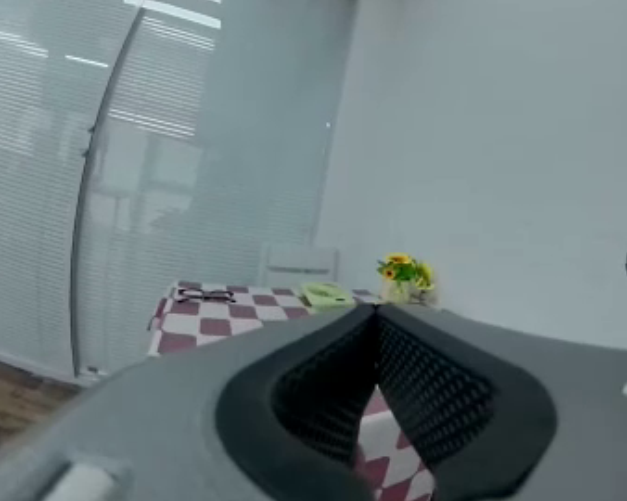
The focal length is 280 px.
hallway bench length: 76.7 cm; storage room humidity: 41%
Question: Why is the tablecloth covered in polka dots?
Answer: It isn't; it has a checkered pattern.

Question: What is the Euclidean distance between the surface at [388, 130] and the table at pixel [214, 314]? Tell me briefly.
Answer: They're about 1.11 metres apart.

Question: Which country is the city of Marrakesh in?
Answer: Morocco

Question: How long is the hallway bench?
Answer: 76.7 cm

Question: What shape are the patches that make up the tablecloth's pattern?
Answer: They are squares, or close to it, laid out in a grid.

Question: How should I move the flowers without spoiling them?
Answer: Lift them by their container with a steady grip and avoid squeezing the petals.

